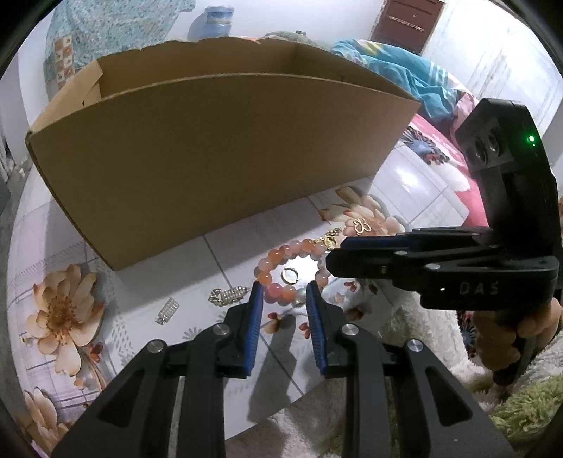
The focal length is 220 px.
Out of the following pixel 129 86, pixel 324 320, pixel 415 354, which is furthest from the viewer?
pixel 129 86

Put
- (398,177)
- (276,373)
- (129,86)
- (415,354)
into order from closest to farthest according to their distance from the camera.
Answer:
(415,354) < (276,373) < (129,86) < (398,177)

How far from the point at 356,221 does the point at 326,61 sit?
0.228m

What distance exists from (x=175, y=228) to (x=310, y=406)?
0.147 meters

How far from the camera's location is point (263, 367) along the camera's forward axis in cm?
11.3

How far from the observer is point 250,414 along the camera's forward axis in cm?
9.4

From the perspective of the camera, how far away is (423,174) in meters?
0.259

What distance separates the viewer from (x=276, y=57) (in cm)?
24.1

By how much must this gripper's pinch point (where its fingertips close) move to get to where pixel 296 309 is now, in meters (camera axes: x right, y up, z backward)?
(0.010, -0.013, -0.007)

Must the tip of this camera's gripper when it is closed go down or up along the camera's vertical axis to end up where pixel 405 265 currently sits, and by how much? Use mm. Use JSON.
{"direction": "up", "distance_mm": 21}

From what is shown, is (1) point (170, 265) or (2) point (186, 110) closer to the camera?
(2) point (186, 110)

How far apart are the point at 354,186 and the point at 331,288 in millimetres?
125

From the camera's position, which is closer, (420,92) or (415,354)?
(415,354)

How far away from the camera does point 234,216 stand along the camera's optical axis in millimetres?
156

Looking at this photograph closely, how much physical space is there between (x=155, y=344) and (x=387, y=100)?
0.203 metres

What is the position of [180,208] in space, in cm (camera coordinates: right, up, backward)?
(-5.8, 1.7, -11.4)

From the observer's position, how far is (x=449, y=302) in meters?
0.065

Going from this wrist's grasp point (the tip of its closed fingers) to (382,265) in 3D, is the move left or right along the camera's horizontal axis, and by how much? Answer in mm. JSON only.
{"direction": "right", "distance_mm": 56}

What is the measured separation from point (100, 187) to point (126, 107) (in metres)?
0.039

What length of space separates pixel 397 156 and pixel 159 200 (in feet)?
1.017

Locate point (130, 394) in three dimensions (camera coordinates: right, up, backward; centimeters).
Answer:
(-4.9, -5.1, -4.3)

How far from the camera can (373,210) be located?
210 millimetres

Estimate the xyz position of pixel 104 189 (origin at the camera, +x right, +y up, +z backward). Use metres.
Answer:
(-0.079, 0.021, -0.071)

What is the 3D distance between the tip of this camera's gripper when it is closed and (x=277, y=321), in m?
0.019

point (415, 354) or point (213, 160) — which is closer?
point (415, 354)

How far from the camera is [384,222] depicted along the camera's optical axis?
20.4 cm

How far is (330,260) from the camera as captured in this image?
13.4 centimetres
